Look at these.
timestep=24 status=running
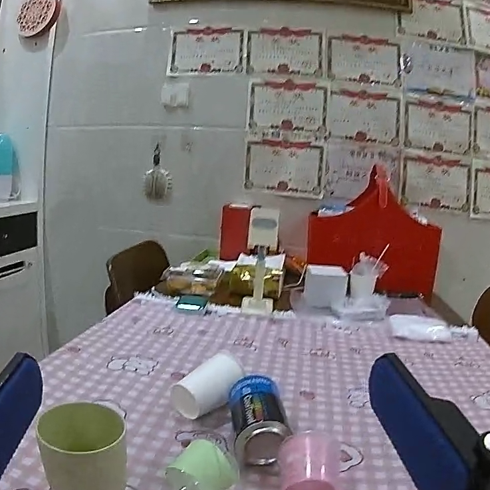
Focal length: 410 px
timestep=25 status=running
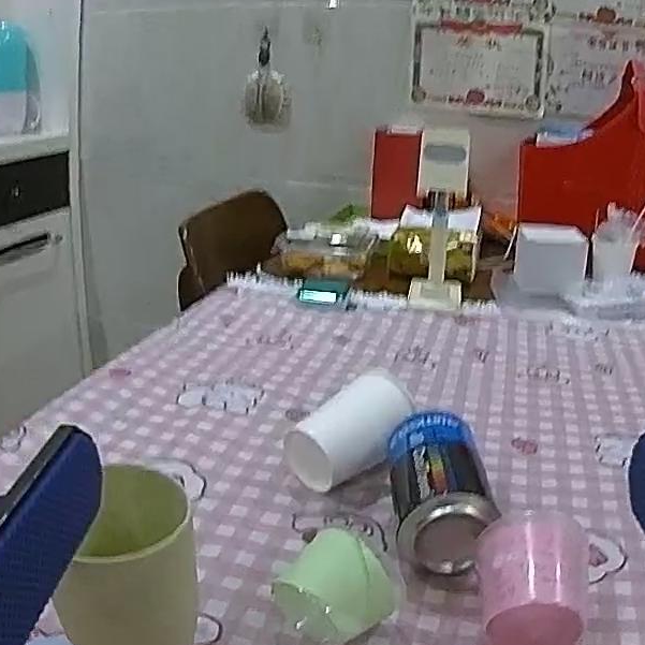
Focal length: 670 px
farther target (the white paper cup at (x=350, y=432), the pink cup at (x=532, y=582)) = white paper cup
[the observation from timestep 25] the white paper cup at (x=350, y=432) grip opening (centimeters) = 6
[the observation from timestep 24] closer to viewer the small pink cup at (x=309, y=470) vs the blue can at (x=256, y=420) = small pink cup
